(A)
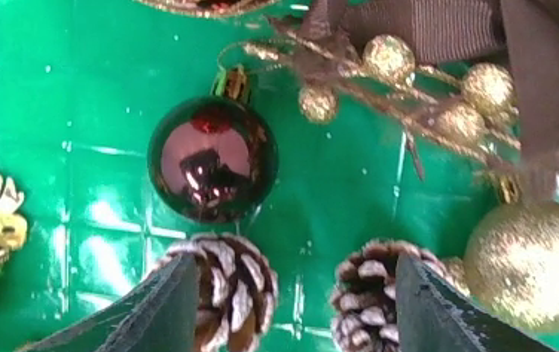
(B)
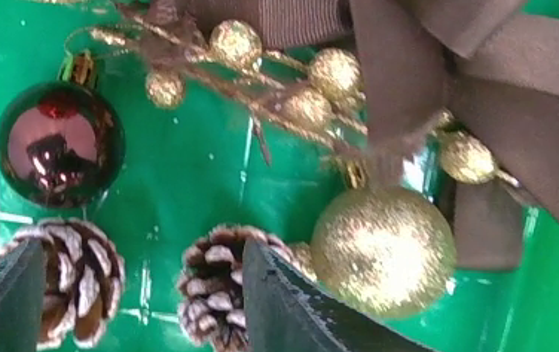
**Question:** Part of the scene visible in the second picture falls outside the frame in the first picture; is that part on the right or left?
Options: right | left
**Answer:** right

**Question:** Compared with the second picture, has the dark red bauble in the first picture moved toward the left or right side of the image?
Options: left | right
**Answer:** right

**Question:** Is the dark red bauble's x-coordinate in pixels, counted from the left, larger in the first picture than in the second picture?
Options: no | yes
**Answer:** yes

